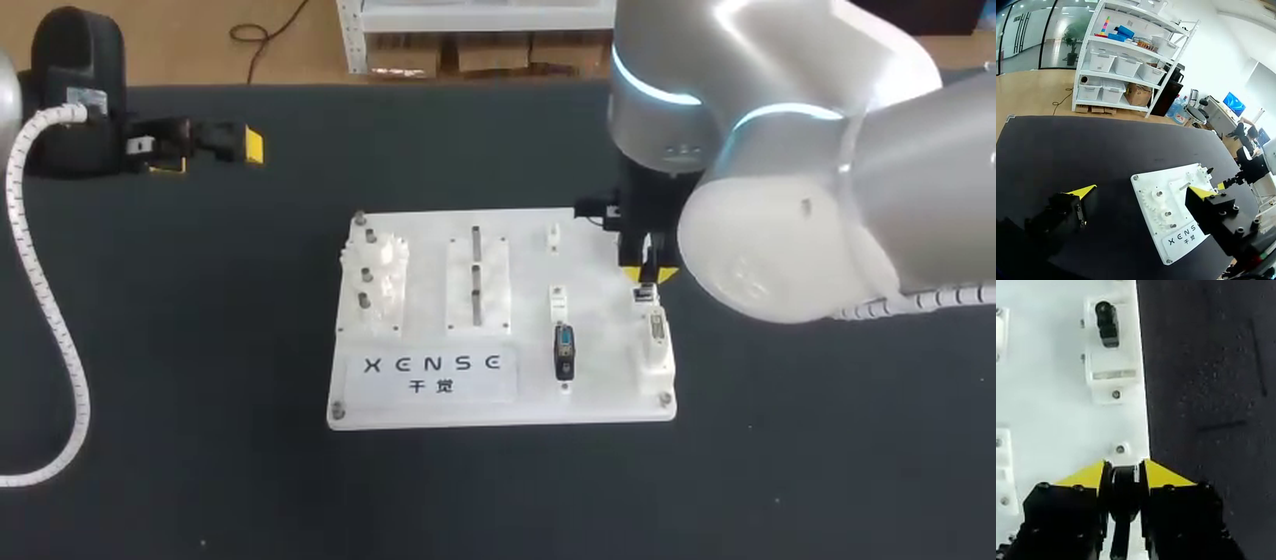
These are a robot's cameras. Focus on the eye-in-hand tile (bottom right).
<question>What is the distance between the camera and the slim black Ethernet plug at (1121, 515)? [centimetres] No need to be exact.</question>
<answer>10 cm.</answer>
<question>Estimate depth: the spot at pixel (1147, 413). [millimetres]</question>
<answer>157 mm from the camera.</answer>
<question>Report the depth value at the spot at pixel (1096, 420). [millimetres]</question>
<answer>Maybe 148 mm.</answer>
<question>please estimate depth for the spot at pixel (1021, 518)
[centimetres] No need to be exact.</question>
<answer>Approximately 15 cm.</answer>
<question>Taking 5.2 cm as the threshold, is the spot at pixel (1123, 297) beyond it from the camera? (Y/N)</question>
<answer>Y</answer>
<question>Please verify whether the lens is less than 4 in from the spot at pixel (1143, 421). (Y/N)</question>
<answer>N</answer>
